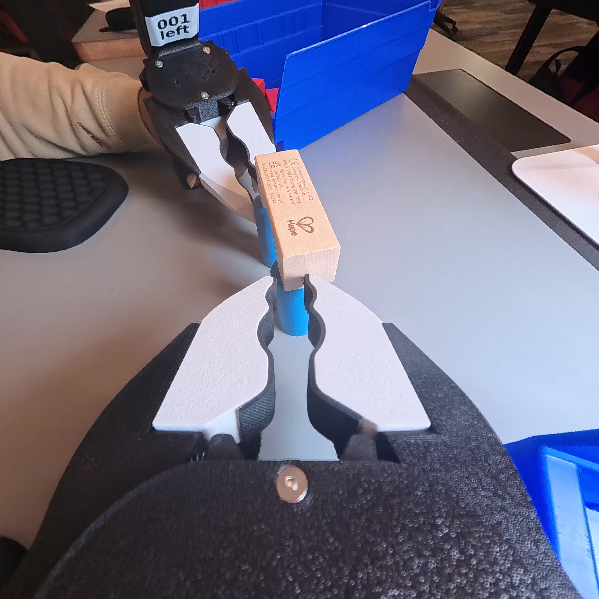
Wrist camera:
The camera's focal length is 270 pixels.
What depth would a depth sensor at the camera report for point 589,128 in mm? Digits only.
Answer:
359
Point 244,526 vs point 525,311: is the first one nearer the camera? True or false?
Answer:
True
Can you tell how far point 448,222 is from the camera in mm? Digits only.
Answer:
267
closer one? point 128,510 / point 266,447
Answer:
point 128,510
From where this photo was taken, how far away is point 105,51 in mm? Digits only.
Answer:
533
